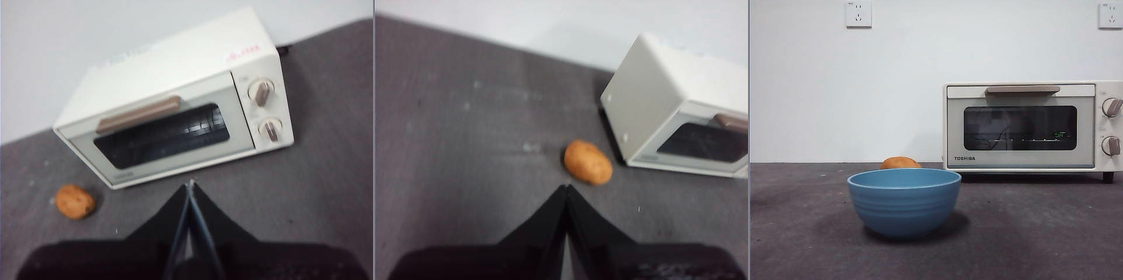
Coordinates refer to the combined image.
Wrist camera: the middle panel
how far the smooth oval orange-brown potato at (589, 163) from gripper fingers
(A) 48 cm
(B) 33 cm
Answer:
(B)
